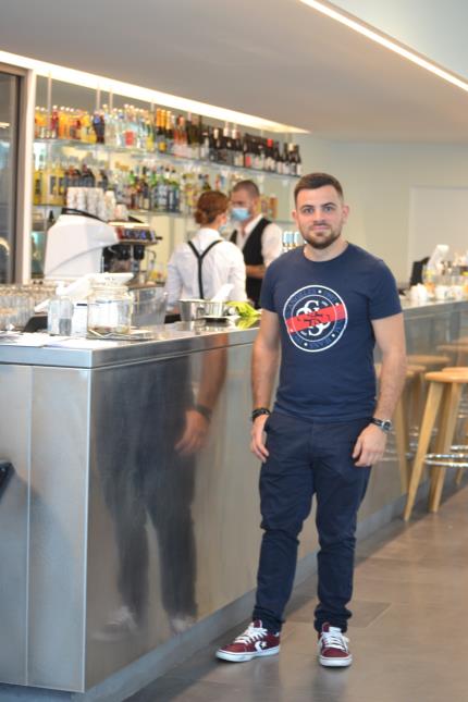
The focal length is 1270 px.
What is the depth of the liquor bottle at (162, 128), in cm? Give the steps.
Endpoints: (160, 109), (161, 152)
Physical span ≈ 33.6 cm
Span in the image = √((161 - 160)² + (152 - 109)²) = 43 px
Distance = focal length × physical span / span in the image = 1270 × 33.6 / 43 = 992.4 cm
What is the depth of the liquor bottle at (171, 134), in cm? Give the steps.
Endpoints: (170, 111), (172, 152)
Physical span ≈ 32.5 cm
Span in the image = √((172 - 170)² + (152 - 111)²) = 41 px
Distance = focal length × physical span / span in the image = 1270 × 32.5 / 41 = 1006.7 cm
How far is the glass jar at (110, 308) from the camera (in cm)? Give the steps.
Endpoints: (110, 287), (110, 335)
Physical span ≈ 15.0 cm
Span in the image = 335 - 287 = 48 px
Distance = focal length × physical span / span in the image = 1270 × 15.0 / 48 = 396.9 cm
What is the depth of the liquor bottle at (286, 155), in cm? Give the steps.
Endpoints: (287, 142), (287, 173)
Physical span ≈ 30.1 cm
Span in the image = 173 - 142 = 31 px
Distance = focal length × physical span / span in the image = 1270 × 30.1 / 31 = 1233.1 cm
